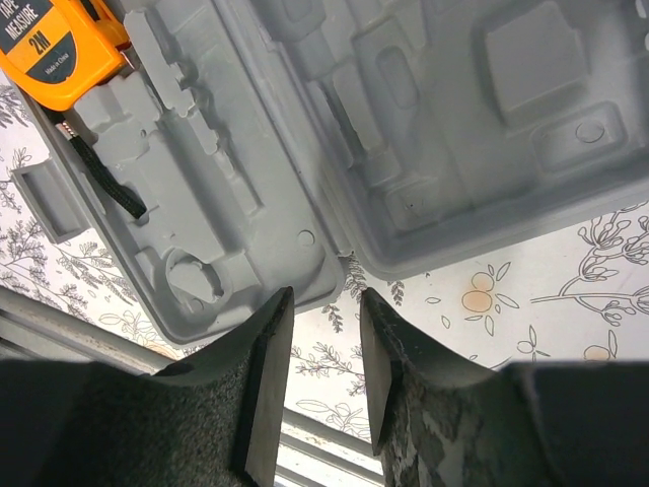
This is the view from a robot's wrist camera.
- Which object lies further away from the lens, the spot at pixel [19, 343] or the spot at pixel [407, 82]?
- the spot at pixel [19, 343]
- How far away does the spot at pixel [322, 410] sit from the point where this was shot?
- roughly 232 millimetres
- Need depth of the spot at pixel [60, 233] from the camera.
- roughly 202 millimetres
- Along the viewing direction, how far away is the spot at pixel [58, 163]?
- roughly 203 millimetres
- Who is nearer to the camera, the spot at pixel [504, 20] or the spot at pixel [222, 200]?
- the spot at pixel [504, 20]
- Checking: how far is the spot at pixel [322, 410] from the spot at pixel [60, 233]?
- roughly 172 millimetres
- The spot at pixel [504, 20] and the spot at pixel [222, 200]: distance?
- roughly 139 millimetres
